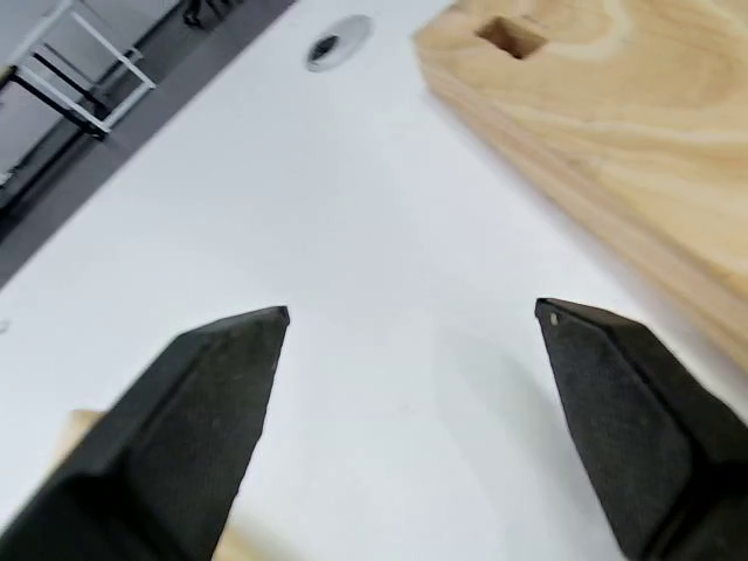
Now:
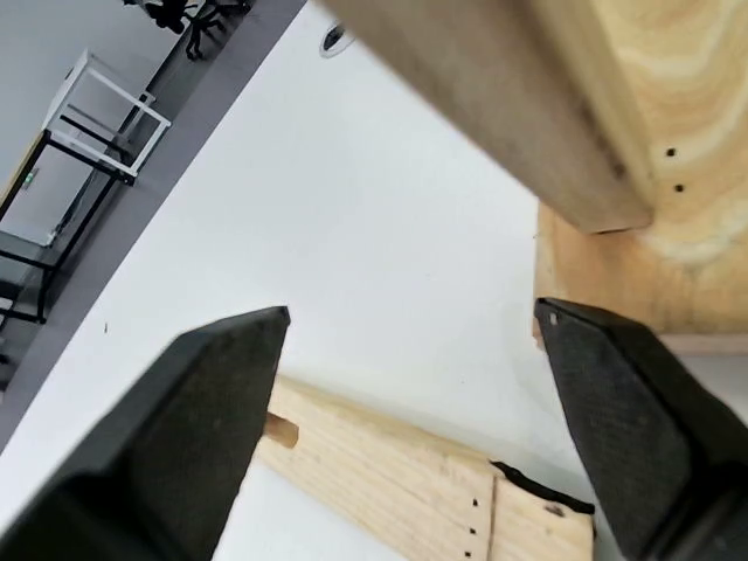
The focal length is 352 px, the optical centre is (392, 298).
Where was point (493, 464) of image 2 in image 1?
out of view
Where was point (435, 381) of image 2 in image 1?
out of view
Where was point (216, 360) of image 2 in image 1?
on the gripper
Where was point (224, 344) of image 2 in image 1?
on the gripper
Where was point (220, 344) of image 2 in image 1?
on the gripper
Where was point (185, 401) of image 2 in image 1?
on the gripper
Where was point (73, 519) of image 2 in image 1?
on the gripper
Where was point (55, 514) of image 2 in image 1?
on the gripper
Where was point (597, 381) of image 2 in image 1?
on the gripper
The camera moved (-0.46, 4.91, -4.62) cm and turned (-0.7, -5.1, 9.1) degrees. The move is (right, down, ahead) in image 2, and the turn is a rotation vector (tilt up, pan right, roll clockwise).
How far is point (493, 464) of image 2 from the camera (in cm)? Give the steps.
Same point in image 1: out of view, so can't triangulate
Depth by eye ≈ 11.7 cm
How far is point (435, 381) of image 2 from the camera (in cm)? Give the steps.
Same point in image 1: out of view, so can't triangulate
Depth by eye ≈ 15.8 cm
